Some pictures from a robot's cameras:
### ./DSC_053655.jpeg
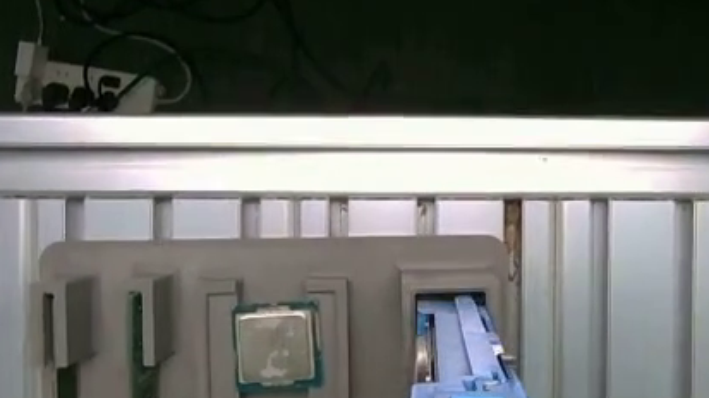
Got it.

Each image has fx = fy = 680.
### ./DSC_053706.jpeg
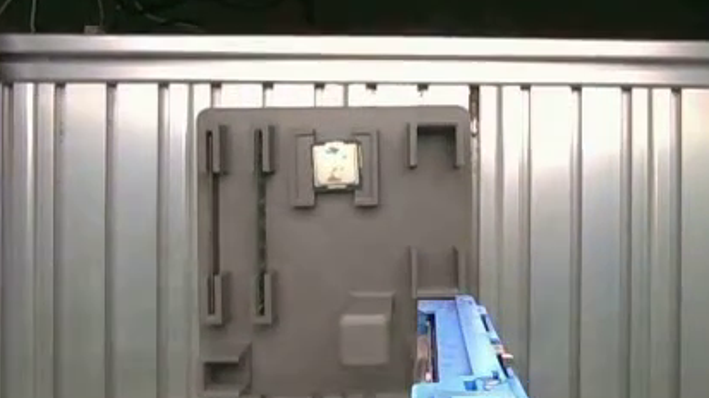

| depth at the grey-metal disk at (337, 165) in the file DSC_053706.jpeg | 0.504 m |
